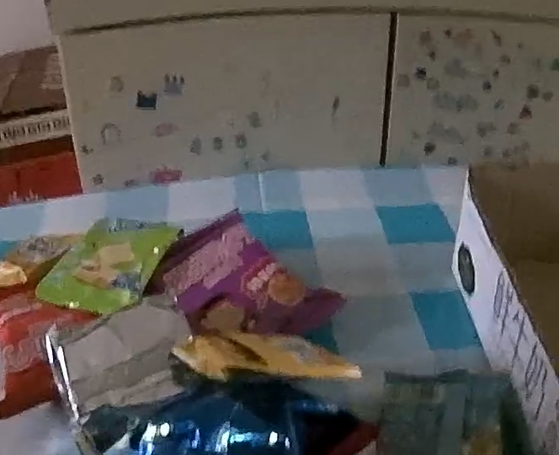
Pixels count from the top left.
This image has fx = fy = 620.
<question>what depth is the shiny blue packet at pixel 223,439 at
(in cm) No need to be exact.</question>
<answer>The camera is 25 cm from the shiny blue packet at pixel 223,439.</answer>
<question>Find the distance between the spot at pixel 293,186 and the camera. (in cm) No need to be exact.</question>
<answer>Depth: 52 cm.</answer>
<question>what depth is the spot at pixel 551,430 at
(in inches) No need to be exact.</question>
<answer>Around 10 in.</answer>
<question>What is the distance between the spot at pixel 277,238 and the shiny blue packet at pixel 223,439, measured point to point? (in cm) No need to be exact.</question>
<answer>Close to 23 cm.</answer>
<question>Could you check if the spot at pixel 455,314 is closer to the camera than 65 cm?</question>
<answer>Yes</answer>
